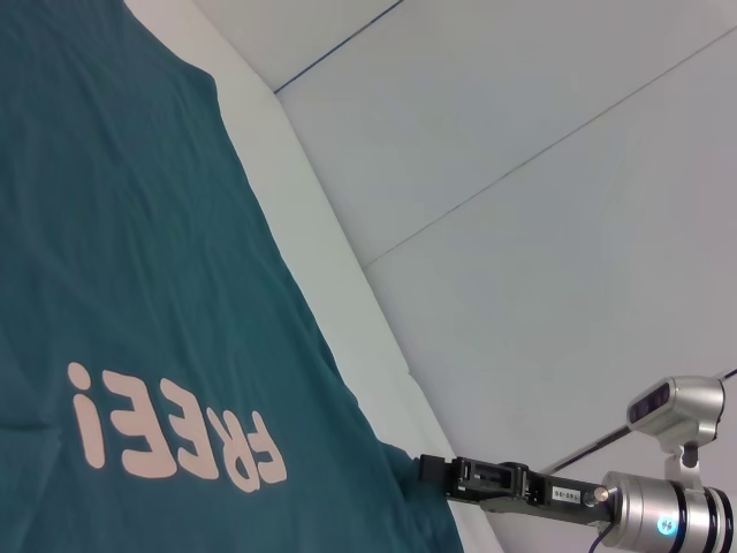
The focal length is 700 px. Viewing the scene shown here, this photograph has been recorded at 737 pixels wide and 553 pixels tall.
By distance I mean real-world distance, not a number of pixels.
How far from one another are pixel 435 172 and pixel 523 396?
14.60 inches

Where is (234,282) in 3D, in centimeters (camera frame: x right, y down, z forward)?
(-9.9, 0.1, 54.6)

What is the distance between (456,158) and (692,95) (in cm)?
33.0

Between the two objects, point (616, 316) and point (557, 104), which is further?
point (557, 104)

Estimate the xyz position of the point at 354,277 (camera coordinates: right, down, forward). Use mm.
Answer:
(-10, -6, 986)

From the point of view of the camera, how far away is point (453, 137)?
108.7 cm

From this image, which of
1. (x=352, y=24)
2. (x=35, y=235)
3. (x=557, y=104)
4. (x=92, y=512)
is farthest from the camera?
(x=352, y=24)

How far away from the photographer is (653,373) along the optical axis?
0.866 metres

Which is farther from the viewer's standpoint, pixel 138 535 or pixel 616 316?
pixel 616 316

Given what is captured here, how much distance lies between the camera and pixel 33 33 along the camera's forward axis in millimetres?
472

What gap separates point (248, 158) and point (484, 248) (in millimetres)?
380

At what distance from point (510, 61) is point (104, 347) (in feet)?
2.951

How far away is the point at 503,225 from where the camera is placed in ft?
3.320

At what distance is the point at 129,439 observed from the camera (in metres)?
0.319

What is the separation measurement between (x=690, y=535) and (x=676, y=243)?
47.1cm

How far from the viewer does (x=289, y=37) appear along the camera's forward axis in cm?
116.3

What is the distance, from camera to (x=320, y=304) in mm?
741

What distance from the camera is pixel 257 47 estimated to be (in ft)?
3.786

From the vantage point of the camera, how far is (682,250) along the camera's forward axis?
0.899 m

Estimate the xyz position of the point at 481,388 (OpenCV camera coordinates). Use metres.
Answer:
(0.163, 0.145, 0.948)

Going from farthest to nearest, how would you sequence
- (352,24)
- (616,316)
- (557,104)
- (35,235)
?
(352,24) > (557,104) > (616,316) > (35,235)

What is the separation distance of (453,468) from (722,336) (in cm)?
44.7

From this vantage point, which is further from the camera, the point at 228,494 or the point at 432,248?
the point at 432,248
